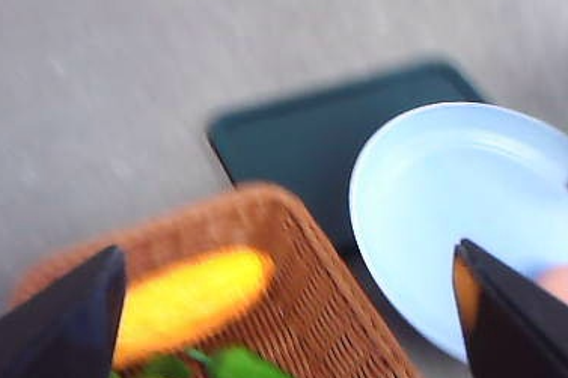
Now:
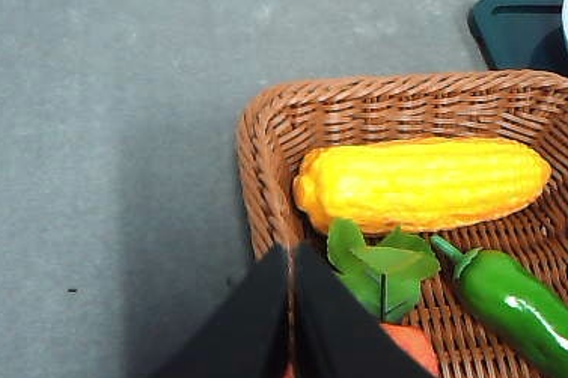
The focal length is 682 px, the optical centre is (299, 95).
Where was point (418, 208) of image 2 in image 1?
[170, 332]
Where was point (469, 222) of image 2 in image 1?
[214, 325]
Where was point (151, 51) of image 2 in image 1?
out of view
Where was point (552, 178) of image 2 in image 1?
[277, 265]
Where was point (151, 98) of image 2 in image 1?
out of view
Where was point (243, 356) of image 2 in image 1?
on the gripper
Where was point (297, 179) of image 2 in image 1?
hidden
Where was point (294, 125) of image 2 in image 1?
hidden
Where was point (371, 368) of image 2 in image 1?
on the gripper
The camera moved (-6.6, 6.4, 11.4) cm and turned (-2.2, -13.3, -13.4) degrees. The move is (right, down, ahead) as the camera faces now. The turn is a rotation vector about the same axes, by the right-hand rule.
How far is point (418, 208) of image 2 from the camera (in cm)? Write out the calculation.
In image 1: (170, 332)
Lens distortion: small
Corrected for the turn = (170, 332) rotated by (2.2, 13.3, 13.4) degrees = (283, 281)
Disparity in x = 283 - 418 = -135 px
Pixels from centre = 283 - 299 = -16 px
Depth = (focal length * move right - pixels from centre * move ahead) / disparity = (682 * (-6.6) - (-16) * 11.4) / (-135) = (-4501.2 - (-182.4)) / (-135) = -4318.8 / (-135) = 32.0 cm
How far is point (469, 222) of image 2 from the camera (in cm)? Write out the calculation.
In image 1: (214, 325)
Lens distortion: small
Corrected for the turn = (214, 325) rotated by (2.2, 13.3, 13.4) degrees = (325, 287)
Disparity in x = 325 - 469 = -144 px
Pixels from centre = 325 - 299 = 26 px
Depth = (focal length * move right - pixels from centre * move ahead) / disparity = (682 * (-6.6) - 26 * 11.4) / (-144) = (-4501.2 - 296.4) / (-144) = -4797.6 / (-144) = 33.3 cm
